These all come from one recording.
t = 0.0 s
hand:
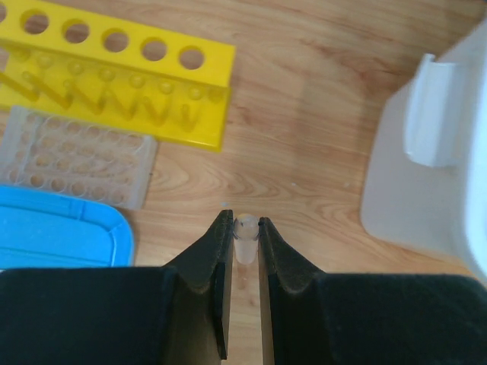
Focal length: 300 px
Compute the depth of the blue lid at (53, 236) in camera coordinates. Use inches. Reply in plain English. It's about 11.6 in away.
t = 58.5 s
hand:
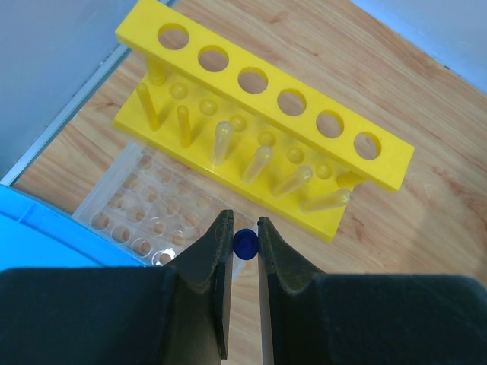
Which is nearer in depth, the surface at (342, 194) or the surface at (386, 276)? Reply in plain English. The surface at (386, 276), I think.
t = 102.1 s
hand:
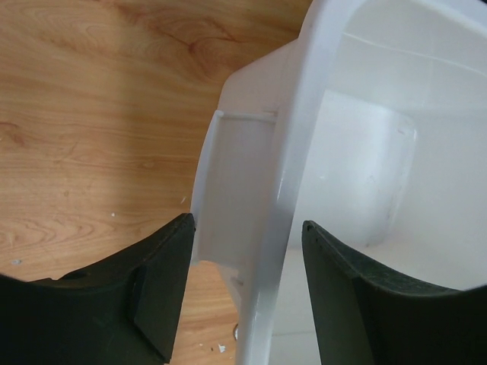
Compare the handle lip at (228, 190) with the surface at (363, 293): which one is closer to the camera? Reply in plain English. The surface at (363, 293) is nearer the lens.
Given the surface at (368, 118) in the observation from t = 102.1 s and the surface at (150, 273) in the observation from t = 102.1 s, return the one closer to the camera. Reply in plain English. The surface at (150, 273) in the observation from t = 102.1 s is nearer the lens.
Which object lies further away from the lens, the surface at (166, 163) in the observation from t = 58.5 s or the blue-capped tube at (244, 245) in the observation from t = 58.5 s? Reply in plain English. The surface at (166, 163) in the observation from t = 58.5 s lies farther out.
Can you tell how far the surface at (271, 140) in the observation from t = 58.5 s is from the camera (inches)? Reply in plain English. It's 11.4 in away.
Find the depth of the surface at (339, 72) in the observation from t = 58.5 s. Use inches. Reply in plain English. The camera is 13.2 in from the surface at (339, 72) in the observation from t = 58.5 s.
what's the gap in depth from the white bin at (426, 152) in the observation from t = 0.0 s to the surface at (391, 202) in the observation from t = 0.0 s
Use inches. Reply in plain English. The surface at (391, 202) in the observation from t = 0.0 s sits 2.8 in further back.
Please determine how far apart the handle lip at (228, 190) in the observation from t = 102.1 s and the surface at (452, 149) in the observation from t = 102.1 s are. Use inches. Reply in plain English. Estimated: 12.7 in.
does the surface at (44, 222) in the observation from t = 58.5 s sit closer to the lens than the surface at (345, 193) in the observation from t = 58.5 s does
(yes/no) No.
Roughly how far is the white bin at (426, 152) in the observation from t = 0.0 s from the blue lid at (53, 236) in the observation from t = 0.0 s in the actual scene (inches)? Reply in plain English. 13.5 in
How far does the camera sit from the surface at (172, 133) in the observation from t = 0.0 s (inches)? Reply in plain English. It's 12.6 in away.
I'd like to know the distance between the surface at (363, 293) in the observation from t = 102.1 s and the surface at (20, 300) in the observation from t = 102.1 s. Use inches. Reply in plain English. Roughly 2.6 in in a straight line.
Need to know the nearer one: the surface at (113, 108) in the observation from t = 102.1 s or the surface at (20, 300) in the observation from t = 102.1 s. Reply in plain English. The surface at (20, 300) in the observation from t = 102.1 s is closer to the camera.
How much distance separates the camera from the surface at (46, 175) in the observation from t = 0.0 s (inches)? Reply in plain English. Its depth is about 11.9 in.
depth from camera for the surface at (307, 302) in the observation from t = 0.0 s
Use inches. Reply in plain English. 1.7 in.
